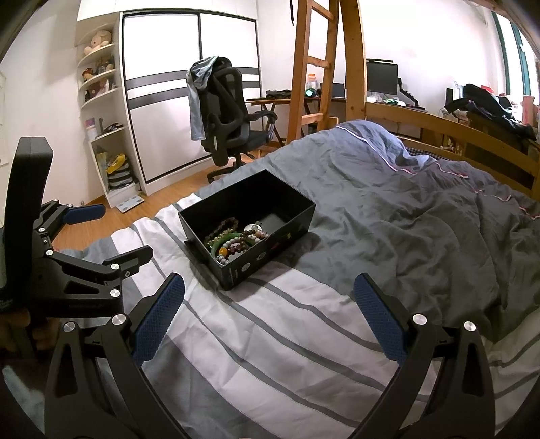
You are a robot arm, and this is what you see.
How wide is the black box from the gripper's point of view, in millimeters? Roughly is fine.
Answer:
Approx. 186 mm
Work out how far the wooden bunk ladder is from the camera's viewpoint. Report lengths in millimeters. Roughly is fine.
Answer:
Approx. 752 mm
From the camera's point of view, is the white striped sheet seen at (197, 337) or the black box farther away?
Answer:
The black box
